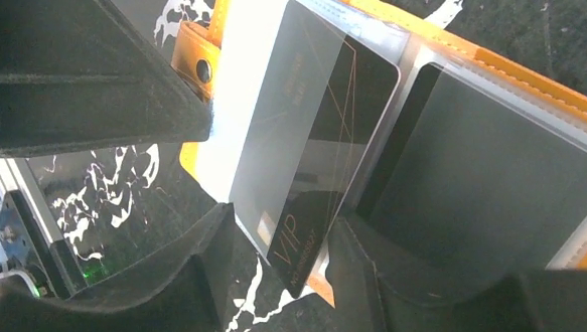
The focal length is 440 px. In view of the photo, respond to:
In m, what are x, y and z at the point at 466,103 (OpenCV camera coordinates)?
(0.044, -0.016, 0.110)

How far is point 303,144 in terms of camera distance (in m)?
0.142

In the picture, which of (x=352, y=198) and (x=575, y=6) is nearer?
(x=575, y=6)

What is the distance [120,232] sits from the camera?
0.264 metres

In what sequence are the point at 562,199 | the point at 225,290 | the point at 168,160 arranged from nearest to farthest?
the point at 562,199
the point at 225,290
the point at 168,160

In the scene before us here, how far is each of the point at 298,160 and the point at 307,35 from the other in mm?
40

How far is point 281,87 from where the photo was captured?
0.476 feet

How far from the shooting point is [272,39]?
14.5 centimetres

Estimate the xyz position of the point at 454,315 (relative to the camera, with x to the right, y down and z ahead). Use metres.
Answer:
(0.016, 0.015, 0.045)

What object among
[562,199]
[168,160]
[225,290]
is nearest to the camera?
[562,199]

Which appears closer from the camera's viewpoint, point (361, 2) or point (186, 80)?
point (361, 2)

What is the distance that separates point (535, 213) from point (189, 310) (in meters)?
0.081

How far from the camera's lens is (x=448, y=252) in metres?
0.119

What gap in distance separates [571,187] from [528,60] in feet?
0.111

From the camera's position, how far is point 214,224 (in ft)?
0.391

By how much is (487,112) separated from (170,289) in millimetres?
84

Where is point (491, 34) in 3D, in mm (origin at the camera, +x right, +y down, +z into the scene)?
(52, -35, 114)

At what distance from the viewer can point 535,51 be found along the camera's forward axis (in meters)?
0.109

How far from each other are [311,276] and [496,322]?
114 mm

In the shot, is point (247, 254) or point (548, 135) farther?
point (247, 254)

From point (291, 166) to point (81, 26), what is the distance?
7.9 centimetres

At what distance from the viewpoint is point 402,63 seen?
11.9cm

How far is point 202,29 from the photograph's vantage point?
0.176 m
